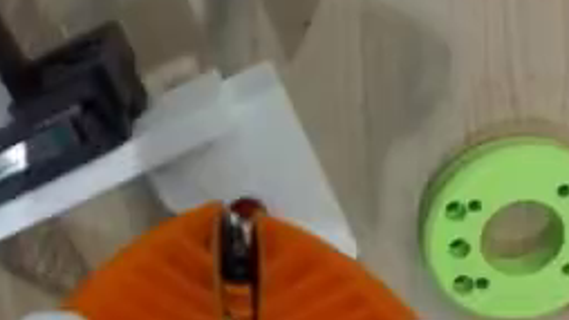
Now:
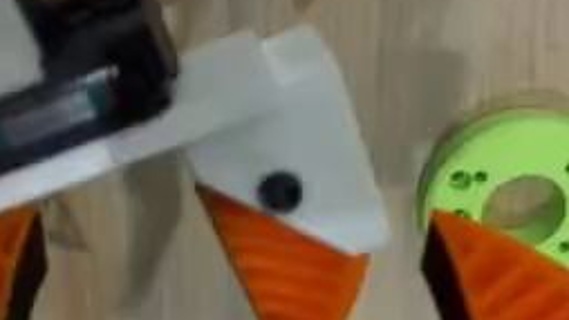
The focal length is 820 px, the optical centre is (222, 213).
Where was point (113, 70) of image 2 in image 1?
[74, 110]
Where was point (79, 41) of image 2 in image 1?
[48, 92]
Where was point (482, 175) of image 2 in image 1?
[476, 204]
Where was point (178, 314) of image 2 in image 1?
out of view
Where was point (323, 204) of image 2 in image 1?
hidden
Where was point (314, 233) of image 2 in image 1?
hidden
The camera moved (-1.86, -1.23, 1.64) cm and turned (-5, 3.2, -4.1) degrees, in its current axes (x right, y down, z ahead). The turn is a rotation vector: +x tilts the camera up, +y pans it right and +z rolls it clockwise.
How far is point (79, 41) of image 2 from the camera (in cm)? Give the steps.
Same point in image 1: (48, 92)
Lens distortion: small
With the camera's turn undone = (48, 92) rotated by (5, -3.2, 4.1) degrees = (8, 1)
Shift in x = 8 − 79 = -71 px
Pixels from centre = 8 − 222 = -214 px
Depth = (focal length × move right − pixels from centre × move ahead) / shift = (820 × (-1.86) − (-214) × 1.64) / (-71) = (-1525.2 − (-350.96)) / (-71) = -1174.24 / (-71) = 16.5 cm
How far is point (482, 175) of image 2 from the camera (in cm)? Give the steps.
Same point in image 1: (476, 204)
Lens distortion: small
With the camera's turn undone = (476, 204) rotated by (5, -3.2, 4.1) degrees = (430, 149)
Shift in x = 430 − 482 = -52 px
Pixels from centre = 430 − 222 = 208 px
Depth = (focal length × move right − pixels from centre × move ahead) / shift = (820 × (-1.86) − 208 × 1.64) / (-52) = (-1525.2 − 341.12) / (-52) = -1866.32 / (-52) = 35.9 cm
